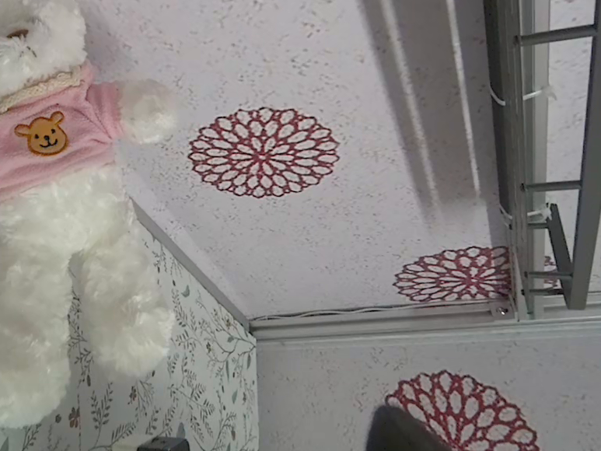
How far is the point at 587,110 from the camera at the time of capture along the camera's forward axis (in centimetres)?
37.4

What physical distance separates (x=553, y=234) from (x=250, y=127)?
33.8 cm

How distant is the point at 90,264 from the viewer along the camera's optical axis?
393mm

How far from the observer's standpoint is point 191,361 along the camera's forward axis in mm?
700

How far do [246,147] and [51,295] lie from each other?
0.304 m

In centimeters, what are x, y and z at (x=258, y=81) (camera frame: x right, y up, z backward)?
(-4.1, 13.3, -51.5)

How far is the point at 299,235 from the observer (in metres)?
0.772

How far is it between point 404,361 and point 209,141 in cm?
51.9

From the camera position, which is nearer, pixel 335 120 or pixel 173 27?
pixel 173 27

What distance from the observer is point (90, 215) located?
38.0cm

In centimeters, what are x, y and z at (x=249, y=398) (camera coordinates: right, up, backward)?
(-8.8, -24.6, -86.7)

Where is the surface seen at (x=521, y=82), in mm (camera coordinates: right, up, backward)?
(169, 112, -488)

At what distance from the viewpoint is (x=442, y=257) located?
83.2 centimetres

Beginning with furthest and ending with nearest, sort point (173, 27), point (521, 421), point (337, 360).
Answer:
point (337, 360) → point (521, 421) → point (173, 27)

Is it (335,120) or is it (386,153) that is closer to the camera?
(335,120)

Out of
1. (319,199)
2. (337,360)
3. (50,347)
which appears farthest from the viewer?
(337,360)

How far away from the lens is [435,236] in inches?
30.93

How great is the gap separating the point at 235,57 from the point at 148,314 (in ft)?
0.777

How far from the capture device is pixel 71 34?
1.170 feet

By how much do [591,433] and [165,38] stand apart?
29.81 inches

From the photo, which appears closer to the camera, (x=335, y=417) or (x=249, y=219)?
(x=249, y=219)

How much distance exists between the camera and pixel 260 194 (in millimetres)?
682

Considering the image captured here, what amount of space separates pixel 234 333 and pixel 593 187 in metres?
0.537
